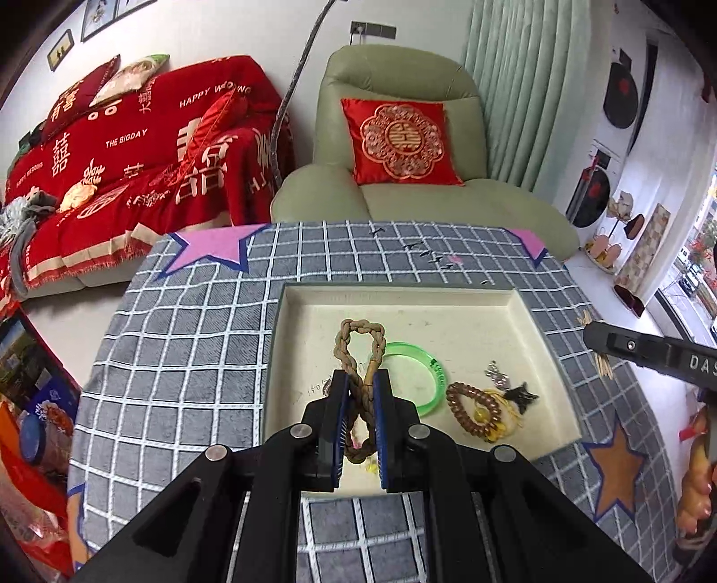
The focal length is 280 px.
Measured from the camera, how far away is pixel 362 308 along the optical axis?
314mm

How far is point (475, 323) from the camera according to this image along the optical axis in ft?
1.03

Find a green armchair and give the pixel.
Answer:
(399, 71)

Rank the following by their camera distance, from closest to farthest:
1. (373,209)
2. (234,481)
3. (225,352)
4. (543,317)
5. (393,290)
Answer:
(234,481) < (225,352) < (393,290) < (543,317) < (373,209)

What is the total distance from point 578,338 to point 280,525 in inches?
17.07

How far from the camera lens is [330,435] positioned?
80 millimetres

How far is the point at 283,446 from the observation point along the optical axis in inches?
2.87

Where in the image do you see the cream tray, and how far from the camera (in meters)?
[516, 310], 0.317 meters

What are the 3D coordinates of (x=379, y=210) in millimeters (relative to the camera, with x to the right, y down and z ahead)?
(49, -268, 733)

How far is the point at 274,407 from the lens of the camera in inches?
8.19

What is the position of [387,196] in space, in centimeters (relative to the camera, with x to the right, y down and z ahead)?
(8.1, -34.0, 80.4)

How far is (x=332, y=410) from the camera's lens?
9.3cm

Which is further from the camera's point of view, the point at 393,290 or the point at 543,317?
the point at 543,317

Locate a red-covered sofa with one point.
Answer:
(135,157)

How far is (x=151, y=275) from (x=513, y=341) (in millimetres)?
511

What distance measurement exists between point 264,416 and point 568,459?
0.30 metres

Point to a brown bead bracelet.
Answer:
(466, 408)

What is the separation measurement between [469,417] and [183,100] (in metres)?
1.60

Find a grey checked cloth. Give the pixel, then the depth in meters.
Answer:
(179,359), 0.245 meters

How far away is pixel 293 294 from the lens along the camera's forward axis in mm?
296

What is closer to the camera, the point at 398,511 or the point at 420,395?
the point at 398,511

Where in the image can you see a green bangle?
(435, 371)

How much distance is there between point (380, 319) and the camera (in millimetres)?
305
